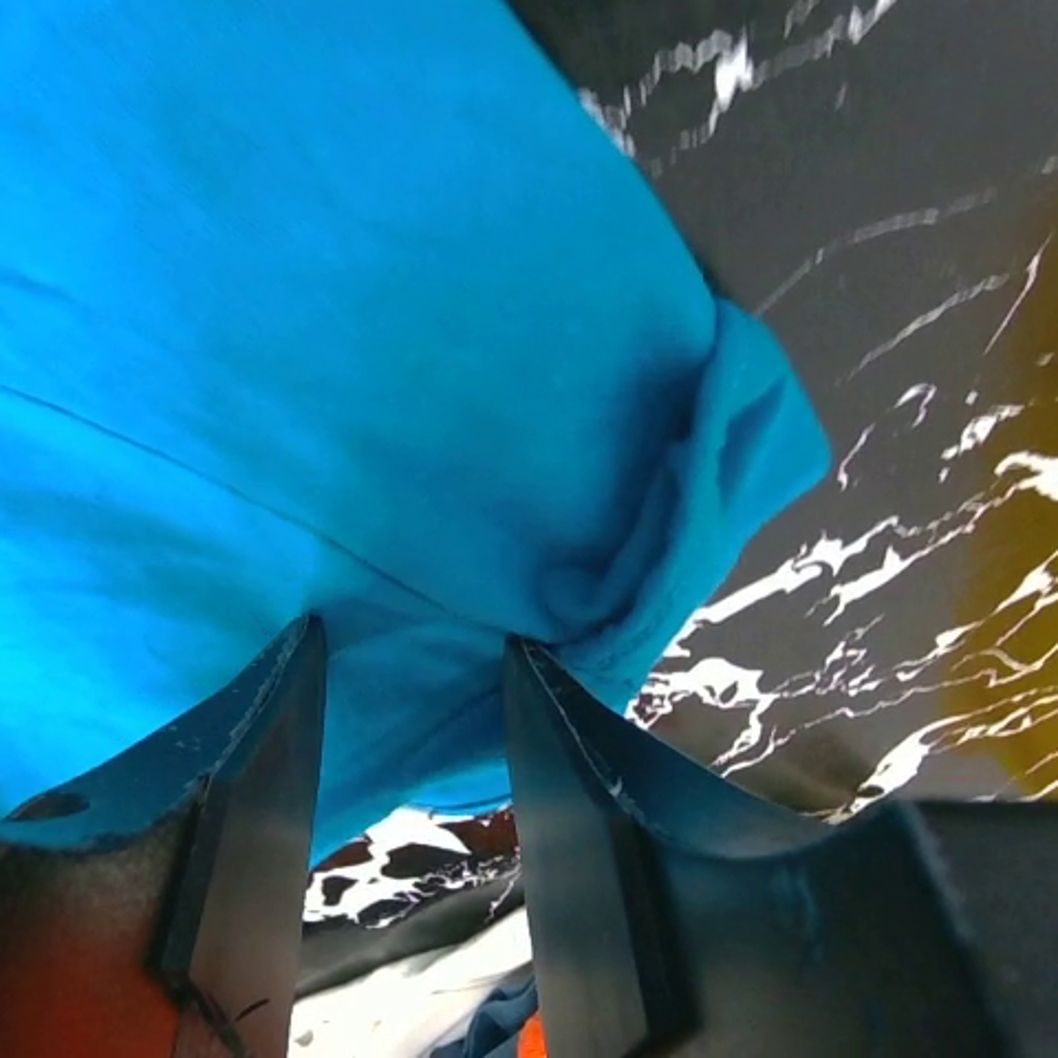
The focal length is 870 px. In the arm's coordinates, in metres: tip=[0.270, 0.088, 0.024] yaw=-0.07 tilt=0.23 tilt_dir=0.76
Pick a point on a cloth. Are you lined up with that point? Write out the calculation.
Cloth: pixel (146, 331)
Where the gripper would land: (400, 621)
Offset right in the picture ≈ -0.032 m
Offset up in the picture ≈ 0.058 m
Picture right, in the arm's axes = (cos(yaw), sin(yaw)) = (cos(-0.07), sin(-0.07)) = (0.998, -0.070)
Picture up, in the arm's axes = (-sin(yaw), cos(yaw)) = (0.070, 0.998)
Move = offset right × picture right + offset up × picture up = -0.032 × (0.998, -0.070) + 0.058 × (0.070, 0.998) = (-0.028, 0.060) m
Goal = tip + move = (0.270, 0.088) + (-0.028, 0.060) = (0.242, 0.148) m
Distance to move = √((-0.028)² + 0.060²) = 0.066 m
Lined up (within 0.02 m)? 0.066 ≥ 0.02, so no
